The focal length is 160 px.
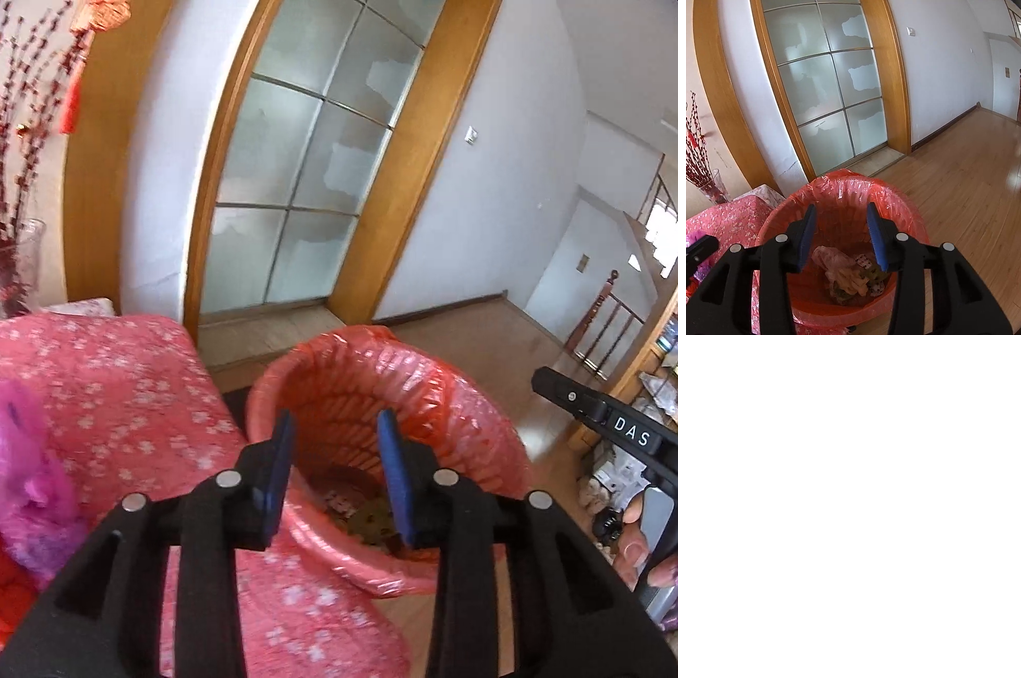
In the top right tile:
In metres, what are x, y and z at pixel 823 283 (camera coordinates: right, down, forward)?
(-0.074, 0.316, 0.343)

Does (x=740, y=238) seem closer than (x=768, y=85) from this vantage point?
Yes

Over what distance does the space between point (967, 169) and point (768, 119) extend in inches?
64.69

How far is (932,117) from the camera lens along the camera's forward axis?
157.8 cm

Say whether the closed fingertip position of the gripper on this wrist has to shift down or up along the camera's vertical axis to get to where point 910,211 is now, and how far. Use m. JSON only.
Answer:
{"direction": "down", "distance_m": 0.030}

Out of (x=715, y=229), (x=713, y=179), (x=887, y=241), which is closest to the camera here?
(x=887, y=241)

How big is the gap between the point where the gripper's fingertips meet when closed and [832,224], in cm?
26.9

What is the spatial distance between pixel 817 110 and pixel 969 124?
2255mm

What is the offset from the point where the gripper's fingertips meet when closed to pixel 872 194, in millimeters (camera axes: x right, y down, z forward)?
(46, 15, 177)

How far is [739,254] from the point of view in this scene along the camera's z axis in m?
0.06

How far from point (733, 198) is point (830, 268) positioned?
825 mm

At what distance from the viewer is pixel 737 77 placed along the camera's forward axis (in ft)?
1.82

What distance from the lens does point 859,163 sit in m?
1.58

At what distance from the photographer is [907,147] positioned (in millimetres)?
1494

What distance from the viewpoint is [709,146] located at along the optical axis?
0.60 m

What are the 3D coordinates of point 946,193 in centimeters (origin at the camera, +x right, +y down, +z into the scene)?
(72.8, 19.8, 107.6)

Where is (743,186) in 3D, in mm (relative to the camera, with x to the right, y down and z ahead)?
(-672, 116, 807)

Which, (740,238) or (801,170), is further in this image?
(801,170)

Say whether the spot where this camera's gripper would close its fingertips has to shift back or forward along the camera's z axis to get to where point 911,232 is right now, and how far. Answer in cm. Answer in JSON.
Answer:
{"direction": "forward", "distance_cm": 8.1}

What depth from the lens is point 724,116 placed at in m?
0.58

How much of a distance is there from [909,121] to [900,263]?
1461 mm

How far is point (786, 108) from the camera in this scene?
767 mm

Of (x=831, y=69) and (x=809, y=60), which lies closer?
(x=809, y=60)

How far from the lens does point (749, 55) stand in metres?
0.54

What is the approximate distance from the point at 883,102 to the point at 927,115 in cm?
51.0

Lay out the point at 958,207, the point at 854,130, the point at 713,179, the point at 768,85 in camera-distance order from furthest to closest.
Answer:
the point at 854,130 → the point at 958,207 → the point at 768,85 → the point at 713,179

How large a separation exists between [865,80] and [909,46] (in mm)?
534
